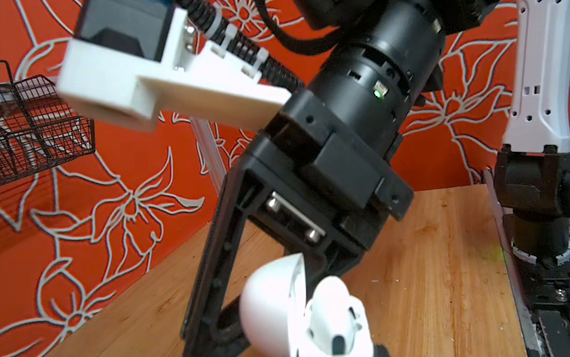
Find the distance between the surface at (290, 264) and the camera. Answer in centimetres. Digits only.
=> 9.5
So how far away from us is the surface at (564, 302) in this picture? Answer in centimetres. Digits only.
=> 29.9
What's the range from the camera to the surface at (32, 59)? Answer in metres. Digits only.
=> 0.647
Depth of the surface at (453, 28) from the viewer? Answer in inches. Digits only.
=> 7.0
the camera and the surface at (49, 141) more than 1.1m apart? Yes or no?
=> No
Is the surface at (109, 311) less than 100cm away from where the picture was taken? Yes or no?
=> Yes
